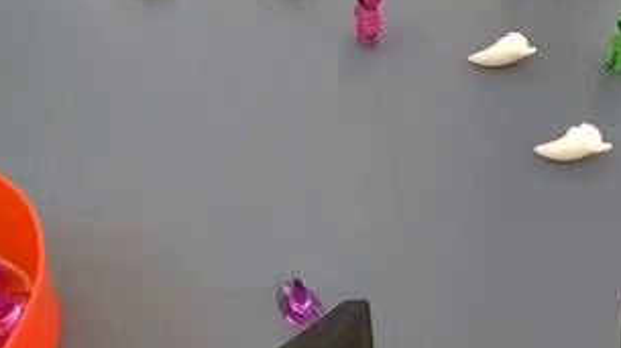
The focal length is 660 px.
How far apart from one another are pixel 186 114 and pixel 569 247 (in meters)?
0.190

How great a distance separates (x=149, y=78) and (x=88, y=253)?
106 millimetres

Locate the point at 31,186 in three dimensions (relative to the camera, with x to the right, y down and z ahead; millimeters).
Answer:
(-118, 6, 312)

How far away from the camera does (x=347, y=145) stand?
319mm

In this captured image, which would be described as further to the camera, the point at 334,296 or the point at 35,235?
the point at 334,296

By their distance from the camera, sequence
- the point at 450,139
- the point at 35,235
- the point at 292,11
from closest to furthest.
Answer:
1. the point at 35,235
2. the point at 450,139
3. the point at 292,11

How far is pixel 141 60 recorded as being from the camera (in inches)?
14.38

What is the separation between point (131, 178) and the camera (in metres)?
0.313

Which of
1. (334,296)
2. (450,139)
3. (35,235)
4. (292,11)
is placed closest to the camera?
(35,235)

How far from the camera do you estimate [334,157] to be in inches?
12.36

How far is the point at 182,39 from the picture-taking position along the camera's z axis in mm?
374

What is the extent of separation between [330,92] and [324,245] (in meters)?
0.094

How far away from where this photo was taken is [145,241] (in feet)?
0.949

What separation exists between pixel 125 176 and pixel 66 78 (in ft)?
0.246

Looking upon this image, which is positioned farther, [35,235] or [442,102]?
[442,102]

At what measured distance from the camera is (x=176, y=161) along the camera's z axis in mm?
318

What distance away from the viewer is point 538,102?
0.332 m

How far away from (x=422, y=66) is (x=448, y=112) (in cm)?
3.7

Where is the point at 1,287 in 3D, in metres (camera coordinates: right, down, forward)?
(-0.113, 0.043, 0.268)

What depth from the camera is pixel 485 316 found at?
10.00 inches

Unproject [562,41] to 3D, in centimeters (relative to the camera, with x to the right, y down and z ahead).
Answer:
(14.3, -7.6, 36.3)

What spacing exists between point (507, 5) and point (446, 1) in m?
0.036

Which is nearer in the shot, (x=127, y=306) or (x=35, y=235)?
(x=35, y=235)
